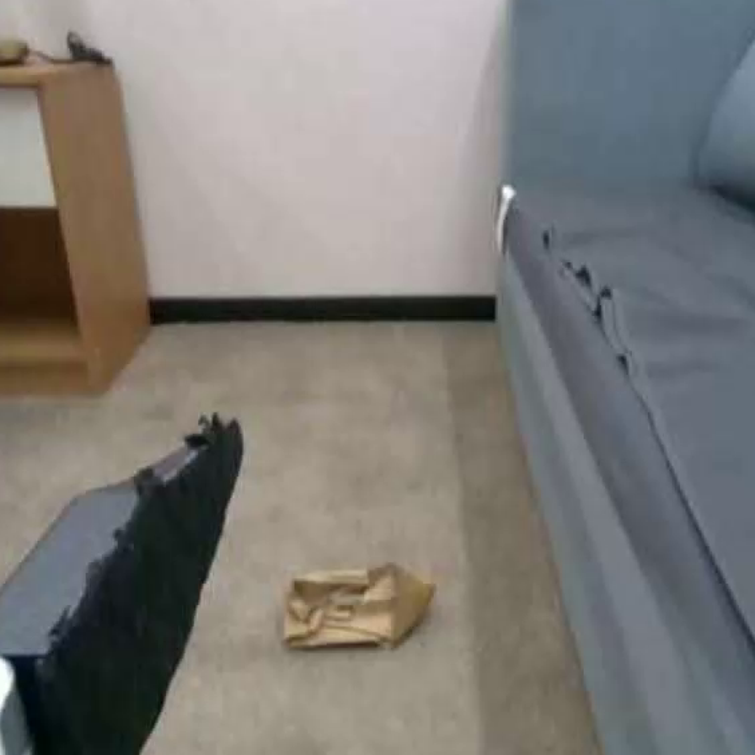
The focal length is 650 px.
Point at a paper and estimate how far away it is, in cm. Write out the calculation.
Pixel: (355, 605)
Opposite edges: (284, 609), (430, 603)
Span in the image = √((430 - 284)² + (609 - 603)²) = 146 px
Actual span ≈ 18.0 cm
Distance from the camera = focal length · actual span / span in the image = 650 · 18.0 / 146 = 80.1 cm
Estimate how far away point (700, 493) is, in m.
0.449
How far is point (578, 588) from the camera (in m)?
0.684
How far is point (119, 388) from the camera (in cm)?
129.1
